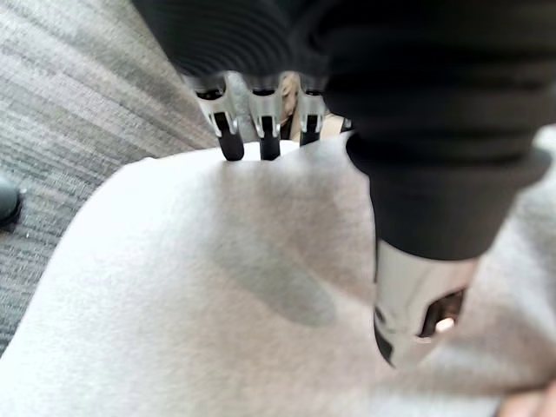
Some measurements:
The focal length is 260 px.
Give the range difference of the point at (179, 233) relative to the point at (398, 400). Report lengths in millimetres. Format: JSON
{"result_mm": 30}
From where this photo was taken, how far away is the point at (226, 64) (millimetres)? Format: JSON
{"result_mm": 77}
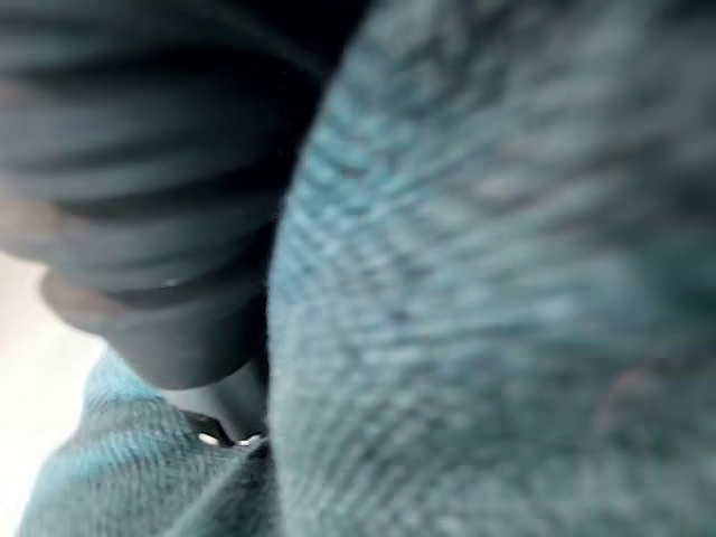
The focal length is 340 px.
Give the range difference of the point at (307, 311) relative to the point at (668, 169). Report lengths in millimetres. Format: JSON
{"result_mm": 23}
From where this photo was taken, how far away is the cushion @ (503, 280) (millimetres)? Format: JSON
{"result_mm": 51}
